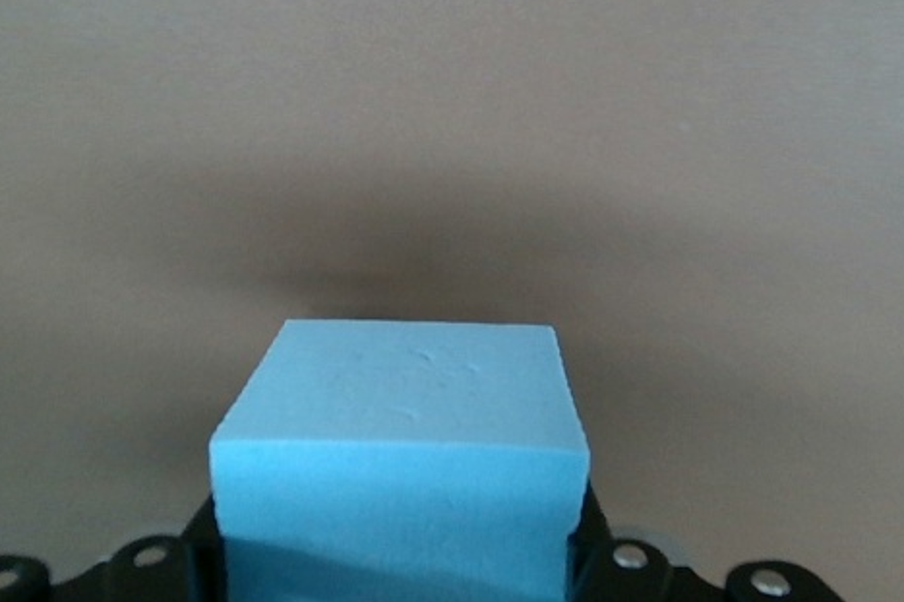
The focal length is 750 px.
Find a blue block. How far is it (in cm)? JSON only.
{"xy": [401, 463], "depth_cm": 11.6}
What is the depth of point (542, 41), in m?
0.194
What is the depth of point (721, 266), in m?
0.218
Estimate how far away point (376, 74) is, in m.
0.190
